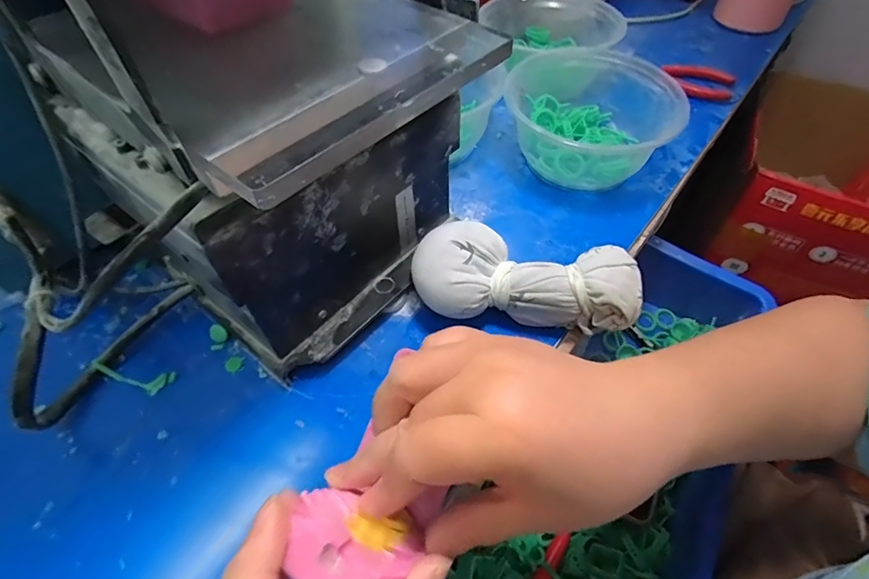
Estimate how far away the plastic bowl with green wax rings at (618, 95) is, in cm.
37.6
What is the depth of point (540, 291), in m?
0.258
